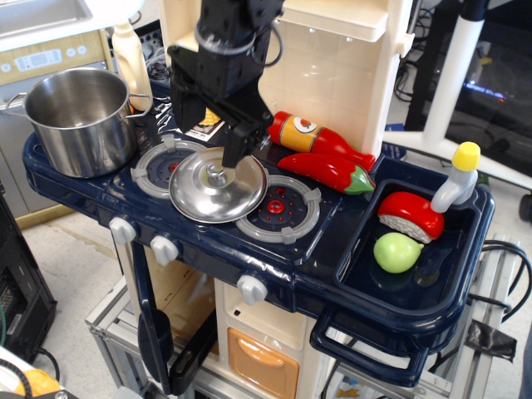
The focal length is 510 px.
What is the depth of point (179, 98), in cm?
39.4
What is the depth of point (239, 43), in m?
0.331
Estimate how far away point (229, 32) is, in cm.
31.7
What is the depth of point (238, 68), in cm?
35.1
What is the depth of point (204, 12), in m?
0.319
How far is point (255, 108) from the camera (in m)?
0.363
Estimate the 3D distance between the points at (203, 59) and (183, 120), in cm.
7.9
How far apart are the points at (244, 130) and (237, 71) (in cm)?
4.3
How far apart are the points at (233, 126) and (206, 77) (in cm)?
4.0
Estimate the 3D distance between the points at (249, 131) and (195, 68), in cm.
6.3
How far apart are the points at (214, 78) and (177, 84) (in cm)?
4.6
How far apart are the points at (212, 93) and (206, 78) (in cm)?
1.1
